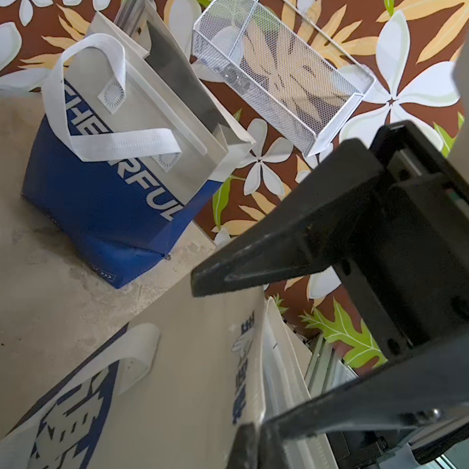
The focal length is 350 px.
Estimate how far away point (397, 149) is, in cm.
14.6
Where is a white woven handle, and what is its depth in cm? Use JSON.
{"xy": [95, 147], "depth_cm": 36.1}
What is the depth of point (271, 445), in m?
0.083
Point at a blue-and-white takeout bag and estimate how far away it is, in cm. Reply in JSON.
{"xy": [157, 178], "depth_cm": 41.6}
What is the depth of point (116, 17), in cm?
72.0
